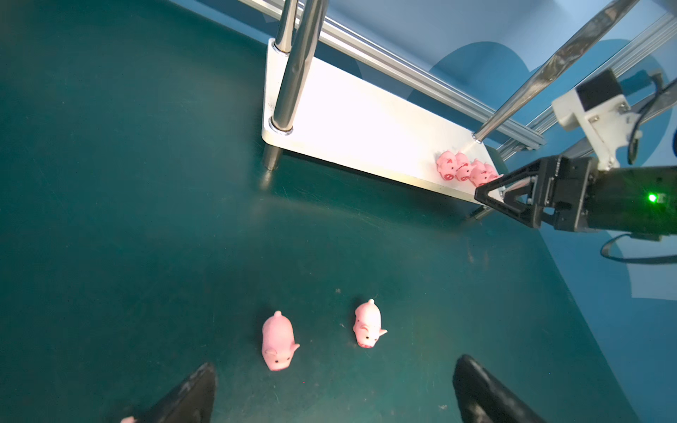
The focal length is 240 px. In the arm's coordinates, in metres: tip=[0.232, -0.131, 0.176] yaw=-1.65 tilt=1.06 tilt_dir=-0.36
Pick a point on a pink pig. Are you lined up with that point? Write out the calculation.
Pink pig: at (278, 348)
Going straight down, the gripper lands at: (252, 377)
Error right in the image ≈ 0.015 m
Error up in the image ≈ 0.021 m
Image right, in the arm's axes = (cos(yaw), sin(yaw)) = (cos(-1.65), sin(-1.65)) = (-0.079, -0.997)
Image up, in the arm's axes = (-sin(yaw), cos(yaw)) = (0.997, -0.079)
Move = error right × image right + error up × image up = 0.015 × (-0.079, -0.997) + 0.021 × (0.997, -0.079) = (0.020, -0.017) m
Goal = tip + move = (0.232, -0.131) + (0.020, -0.017) = (0.252, -0.148) m
Length of the move = √(0.020² + (-0.017)²) = 0.026 m
Lined up (within 0.02 m)? 0.026 ≥ 0.02, so no
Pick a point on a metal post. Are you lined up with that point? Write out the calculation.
Metal post: at (306, 38)
Going straight down, the gripper lands at: (252, 377)
Error right in the image ≈ -0.022 m (measured parallel to the ground, though from here the point appears right of the landing spot)
Error up in the image ≈ 0.234 m
Image right, in the arm's axes = (cos(yaw), sin(yaw)) = (cos(-1.65), sin(-1.65)) = (-0.079, -0.997)
Image up, in the arm's axes = (-sin(yaw), cos(yaw)) = (0.997, -0.079)
Move = error right × image right + error up × image up = -0.022 × (-0.079, -0.997) + 0.234 × (0.997, -0.079) = (0.235, 0.003) m
Goal = tip + move = (0.232, -0.131) + (0.235, 0.003) = (0.467, -0.128) m
Length of the move = √(0.235² + 0.003²) = 0.235 m
Lined up (within 0.02 m)? 0.235 ≥ 0.02, so no
